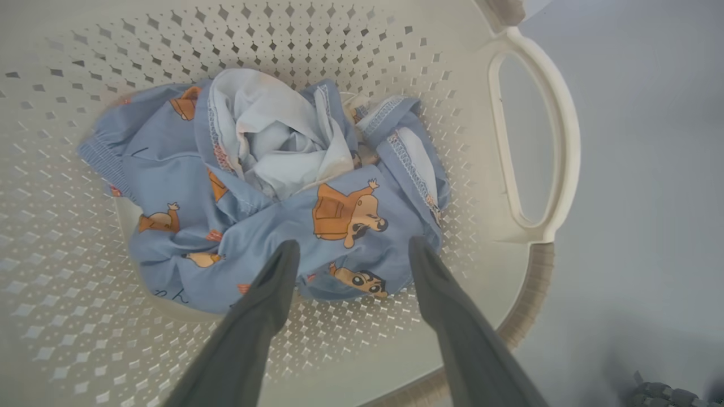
In this photo, does the spot at pixel [494, 55] lie less than 6.8 centimeters from the point the shot was taken from?
=> No
camera to the spot at pixel [422, 42] distance pls
Give it in cm. Round it.
=> Somewhere near 16 centimeters.
The spot at pixel [494, 55] to the spot at pixel [422, 42], how far, in cm? Round it.
=> Just about 5 centimeters.
